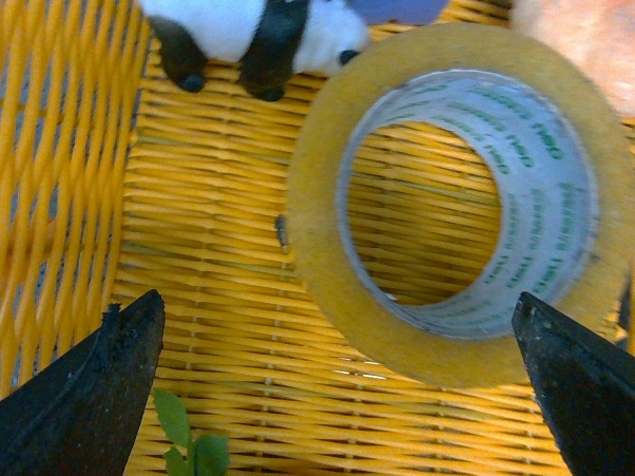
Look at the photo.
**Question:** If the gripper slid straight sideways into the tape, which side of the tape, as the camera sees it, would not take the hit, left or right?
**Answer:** Right

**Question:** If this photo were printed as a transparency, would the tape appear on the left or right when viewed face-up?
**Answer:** Right

